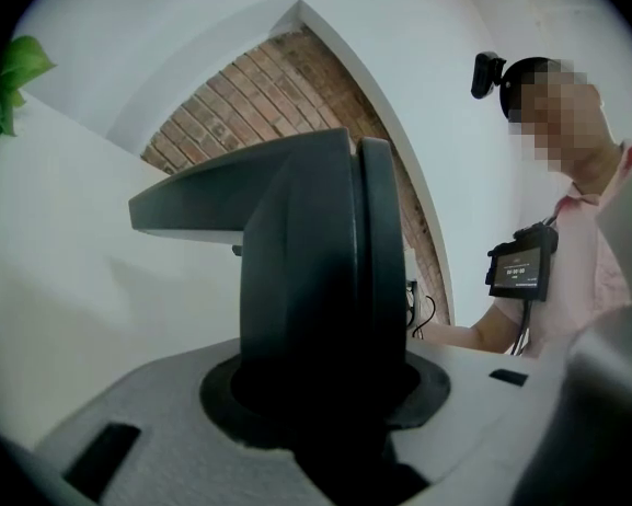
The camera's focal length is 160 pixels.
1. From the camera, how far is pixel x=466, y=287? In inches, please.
46 inches
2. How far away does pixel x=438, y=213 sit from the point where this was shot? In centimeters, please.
70 centimeters
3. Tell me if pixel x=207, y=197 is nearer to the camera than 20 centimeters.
Yes
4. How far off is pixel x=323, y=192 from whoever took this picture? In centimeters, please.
6 centimeters
